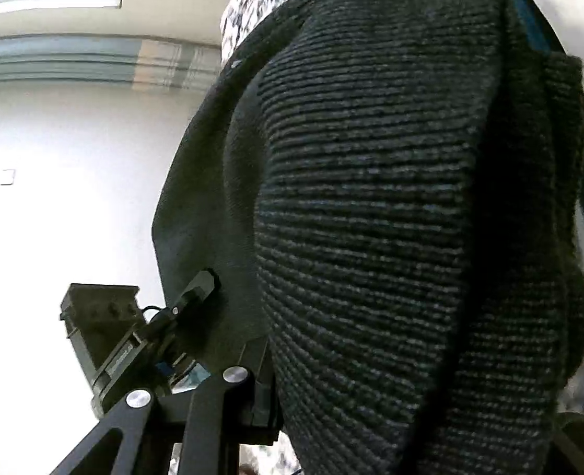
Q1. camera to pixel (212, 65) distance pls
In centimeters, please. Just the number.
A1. 123.6

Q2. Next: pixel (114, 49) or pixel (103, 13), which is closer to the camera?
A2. pixel (103, 13)

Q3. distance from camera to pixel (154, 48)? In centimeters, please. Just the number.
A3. 111.2

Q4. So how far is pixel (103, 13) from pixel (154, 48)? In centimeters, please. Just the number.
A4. 30.0

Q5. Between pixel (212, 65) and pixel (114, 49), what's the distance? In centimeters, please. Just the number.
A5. 45.9

